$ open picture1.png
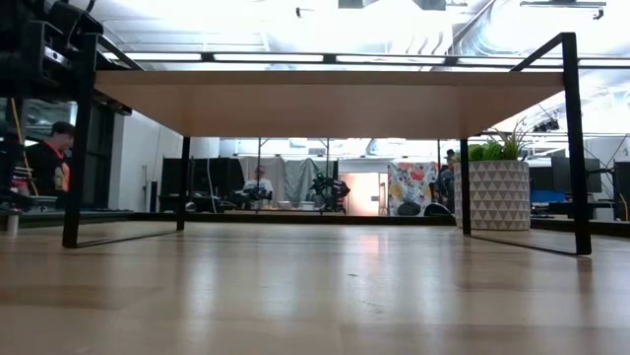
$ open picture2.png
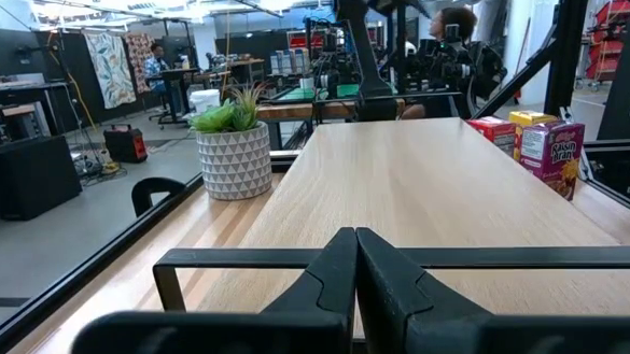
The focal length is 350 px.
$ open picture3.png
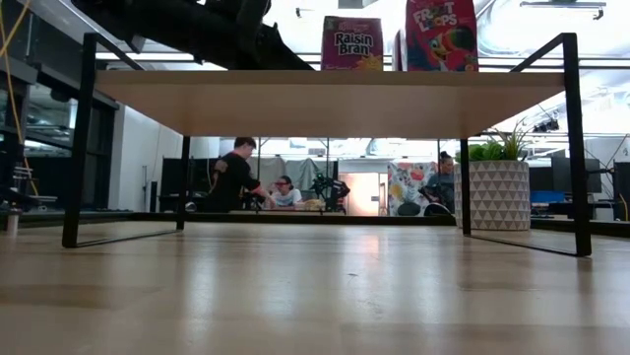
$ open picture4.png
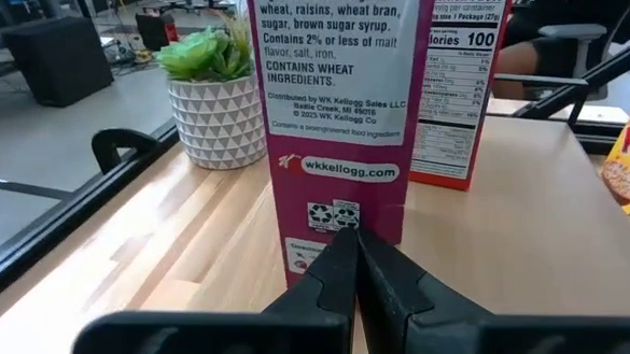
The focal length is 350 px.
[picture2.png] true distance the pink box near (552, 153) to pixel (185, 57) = 18.0 ft.
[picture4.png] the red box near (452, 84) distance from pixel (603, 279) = 0.4 ft.
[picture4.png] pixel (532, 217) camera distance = 0.6 ft.
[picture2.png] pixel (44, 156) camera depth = 10.5 ft.
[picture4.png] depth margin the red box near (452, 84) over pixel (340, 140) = 0.2 ft.
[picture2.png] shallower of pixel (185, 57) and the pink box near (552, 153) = The pink box near (552, 153).
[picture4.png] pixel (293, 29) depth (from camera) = 0.3 ft.
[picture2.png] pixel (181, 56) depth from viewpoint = 17.0 ft.
